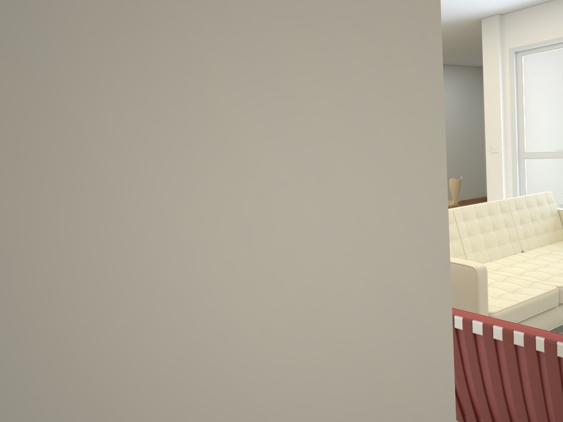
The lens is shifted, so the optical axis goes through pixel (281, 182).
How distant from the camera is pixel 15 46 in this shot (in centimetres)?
31

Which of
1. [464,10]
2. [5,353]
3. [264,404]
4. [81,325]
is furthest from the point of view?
[464,10]

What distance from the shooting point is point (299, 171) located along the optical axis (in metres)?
0.44

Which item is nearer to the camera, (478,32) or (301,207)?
(301,207)

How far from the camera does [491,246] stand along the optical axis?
4.20 metres

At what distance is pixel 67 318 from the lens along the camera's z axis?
13.1 inches

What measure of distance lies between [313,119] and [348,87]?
0.05 metres

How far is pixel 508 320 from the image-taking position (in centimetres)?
303

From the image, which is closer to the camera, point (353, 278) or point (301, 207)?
point (301, 207)

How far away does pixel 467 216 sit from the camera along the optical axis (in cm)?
414

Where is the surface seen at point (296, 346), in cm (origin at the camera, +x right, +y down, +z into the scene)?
(1, 15, 44)

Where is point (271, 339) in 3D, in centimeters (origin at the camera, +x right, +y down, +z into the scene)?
(-1, 14, 43)

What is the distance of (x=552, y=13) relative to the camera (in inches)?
243

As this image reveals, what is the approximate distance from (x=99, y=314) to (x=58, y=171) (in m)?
0.10

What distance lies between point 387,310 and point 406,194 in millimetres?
122

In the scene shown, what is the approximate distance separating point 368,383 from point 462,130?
11606 millimetres

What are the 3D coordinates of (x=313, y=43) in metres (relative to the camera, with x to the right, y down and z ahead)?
(0.03, -0.13, 0.44)

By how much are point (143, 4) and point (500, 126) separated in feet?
23.6

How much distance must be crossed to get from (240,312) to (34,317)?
0.16m

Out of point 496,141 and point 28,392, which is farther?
point 496,141

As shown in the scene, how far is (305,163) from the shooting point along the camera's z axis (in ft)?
1.45

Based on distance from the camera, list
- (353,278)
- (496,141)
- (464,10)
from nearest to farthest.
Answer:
(353,278)
(464,10)
(496,141)

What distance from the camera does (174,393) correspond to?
377 millimetres
